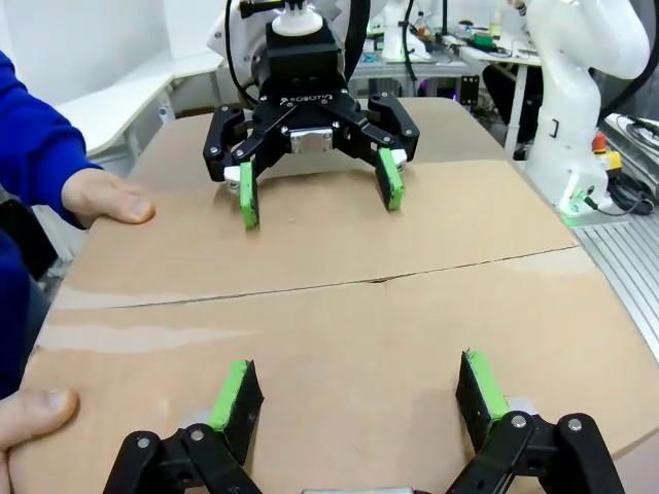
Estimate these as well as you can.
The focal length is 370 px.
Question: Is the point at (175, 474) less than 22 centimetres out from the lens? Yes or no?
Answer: yes

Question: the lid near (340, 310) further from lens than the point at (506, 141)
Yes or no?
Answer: no

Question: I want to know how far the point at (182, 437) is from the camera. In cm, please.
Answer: approx. 9.3 centimetres

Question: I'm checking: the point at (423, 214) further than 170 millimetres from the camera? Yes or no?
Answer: yes

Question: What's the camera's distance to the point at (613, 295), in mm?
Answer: approx. 162 millimetres

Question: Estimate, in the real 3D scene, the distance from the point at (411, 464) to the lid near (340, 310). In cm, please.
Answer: approx. 7.8 centimetres

